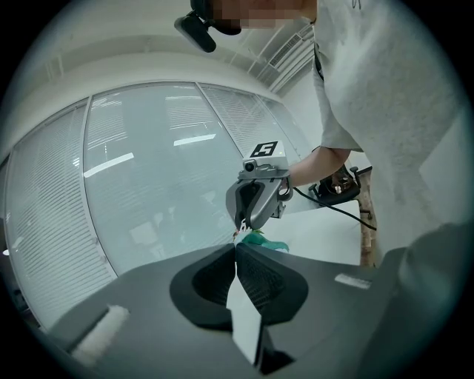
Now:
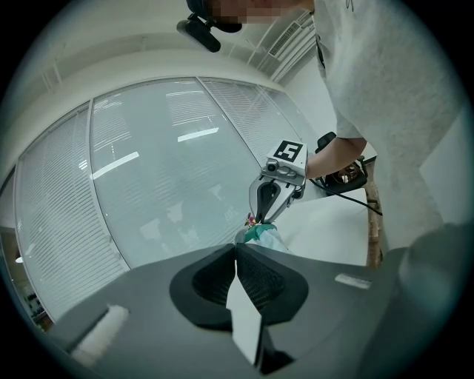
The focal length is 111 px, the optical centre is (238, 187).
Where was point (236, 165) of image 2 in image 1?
[230, 172]
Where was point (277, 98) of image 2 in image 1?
[274, 108]
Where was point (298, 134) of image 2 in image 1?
[292, 144]
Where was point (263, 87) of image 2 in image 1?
[261, 97]
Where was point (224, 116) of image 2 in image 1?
[220, 123]
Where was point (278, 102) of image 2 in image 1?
[274, 112]
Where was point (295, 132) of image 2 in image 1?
[289, 142]
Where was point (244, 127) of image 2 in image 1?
[240, 135]
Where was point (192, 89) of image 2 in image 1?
[190, 94]
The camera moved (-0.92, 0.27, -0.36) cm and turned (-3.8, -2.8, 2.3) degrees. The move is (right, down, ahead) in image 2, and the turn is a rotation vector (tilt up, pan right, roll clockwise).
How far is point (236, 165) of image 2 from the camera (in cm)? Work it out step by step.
Same point in image 1: (230, 172)
Lens distortion: small
Without the rotation = (230, 172) rotated by (3.8, 2.8, -2.3) degrees = (235, 165)
Disparity in x = 235 - 236 = -1 px, too small to triangulate
Depth by eye ≈ 80.5 cm
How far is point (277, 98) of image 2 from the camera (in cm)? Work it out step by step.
Same point in image 1: (274, 108)
Lens distortion: too large to triangulate
Depth by eye ≈ 165.0 cm
